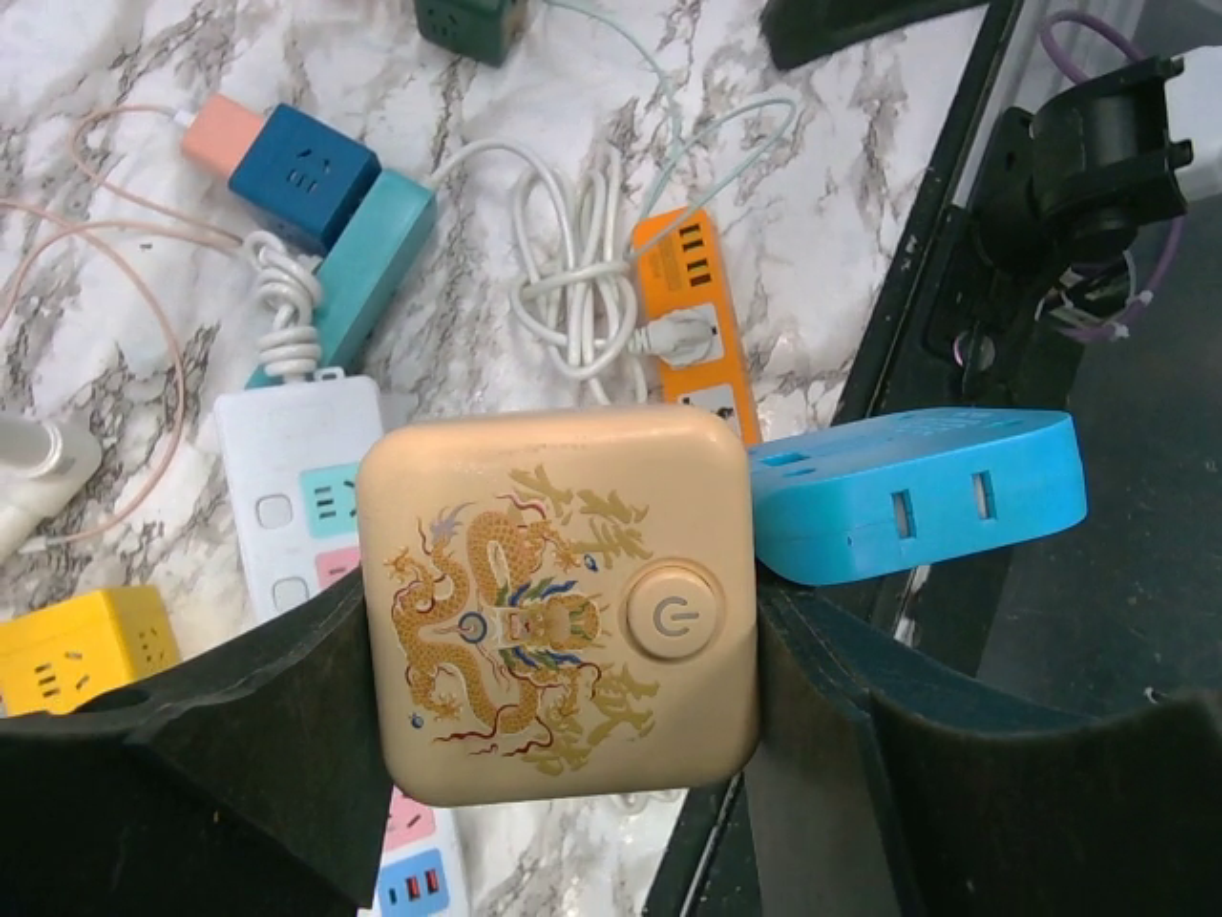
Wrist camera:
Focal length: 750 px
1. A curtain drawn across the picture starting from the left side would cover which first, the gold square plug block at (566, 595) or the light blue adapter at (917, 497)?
the gold square plug block
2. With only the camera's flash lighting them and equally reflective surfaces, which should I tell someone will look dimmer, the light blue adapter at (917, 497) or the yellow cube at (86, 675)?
the yellow cube
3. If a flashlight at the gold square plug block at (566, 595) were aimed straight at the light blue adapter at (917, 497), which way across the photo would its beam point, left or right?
right
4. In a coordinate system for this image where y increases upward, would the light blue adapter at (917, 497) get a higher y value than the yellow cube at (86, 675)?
yes
